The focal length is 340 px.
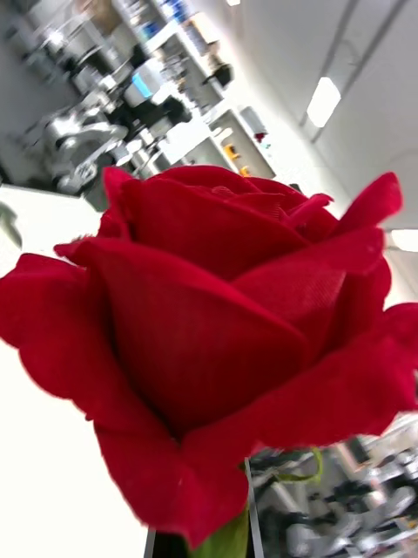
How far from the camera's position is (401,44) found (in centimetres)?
261.4

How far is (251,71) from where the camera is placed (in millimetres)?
5426

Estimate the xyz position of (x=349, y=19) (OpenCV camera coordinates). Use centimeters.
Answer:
(124.7, -227.4, 295.5)

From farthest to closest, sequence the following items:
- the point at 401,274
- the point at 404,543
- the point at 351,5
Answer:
1. the point at 401,274
2. the point at 351,5
3. the point at 404,543

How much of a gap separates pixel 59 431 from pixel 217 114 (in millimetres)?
5847

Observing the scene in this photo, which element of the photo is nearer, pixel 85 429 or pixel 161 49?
pixel 85 429

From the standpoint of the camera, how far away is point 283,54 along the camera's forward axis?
14.490ft

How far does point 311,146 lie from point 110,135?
4.25 m

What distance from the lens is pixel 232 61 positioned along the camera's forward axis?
5434mm

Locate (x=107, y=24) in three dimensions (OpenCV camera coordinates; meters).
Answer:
(-1.664, -4.257, 5.643)

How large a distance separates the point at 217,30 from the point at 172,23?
722 mm

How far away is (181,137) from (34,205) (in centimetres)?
232.0

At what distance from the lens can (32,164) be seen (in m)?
2.27

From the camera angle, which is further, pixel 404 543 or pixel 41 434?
pixel 404 543

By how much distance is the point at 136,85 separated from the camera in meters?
2.00

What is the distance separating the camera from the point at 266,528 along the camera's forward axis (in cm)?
213.3

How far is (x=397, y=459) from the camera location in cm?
186.3

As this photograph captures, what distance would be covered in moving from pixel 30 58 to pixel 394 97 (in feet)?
14.10

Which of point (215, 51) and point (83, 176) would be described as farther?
point (215, 51)

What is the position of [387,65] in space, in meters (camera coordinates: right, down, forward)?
(1.541, -1.821, 2.877)

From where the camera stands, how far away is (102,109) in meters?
2.10

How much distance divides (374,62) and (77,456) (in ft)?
12.19

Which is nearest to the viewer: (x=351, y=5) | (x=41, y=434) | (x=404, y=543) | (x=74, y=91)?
(x=41, y=434)
